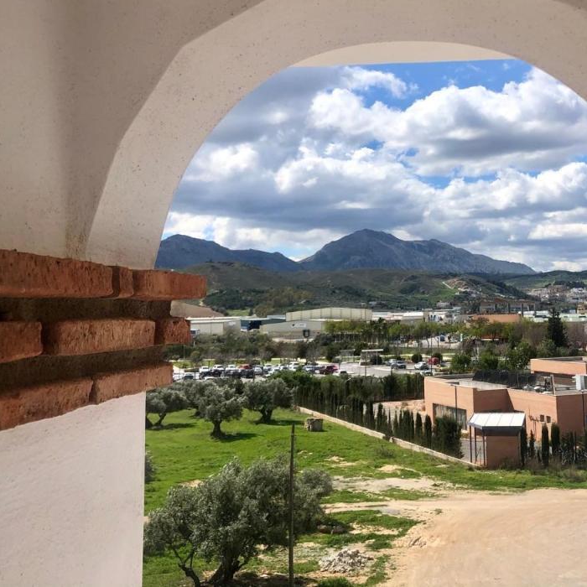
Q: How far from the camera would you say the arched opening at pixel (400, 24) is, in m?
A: Roughly 1.421 metres
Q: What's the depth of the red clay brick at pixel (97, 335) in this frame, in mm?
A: Roughly 1331 millimetres
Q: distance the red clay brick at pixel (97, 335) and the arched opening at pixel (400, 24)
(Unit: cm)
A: Roughly 69.2 centimetres
